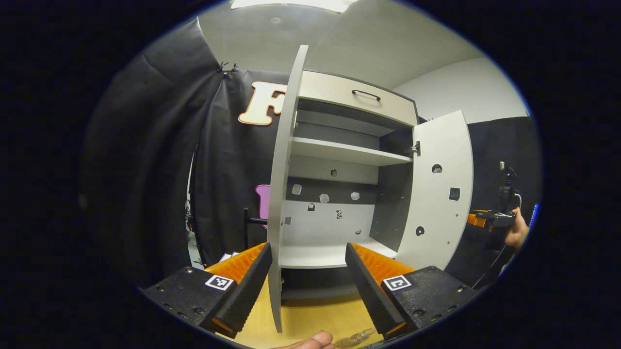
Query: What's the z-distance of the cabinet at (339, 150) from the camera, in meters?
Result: 0.509 meters
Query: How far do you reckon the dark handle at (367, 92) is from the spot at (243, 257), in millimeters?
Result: 617 millimeters
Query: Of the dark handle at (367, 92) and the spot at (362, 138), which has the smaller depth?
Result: the dark handle at (367, 92)
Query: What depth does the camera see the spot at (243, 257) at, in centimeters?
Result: 10.7 centimeters
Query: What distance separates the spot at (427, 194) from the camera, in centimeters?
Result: 39.9 centimeters
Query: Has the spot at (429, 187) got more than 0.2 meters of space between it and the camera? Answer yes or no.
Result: yes
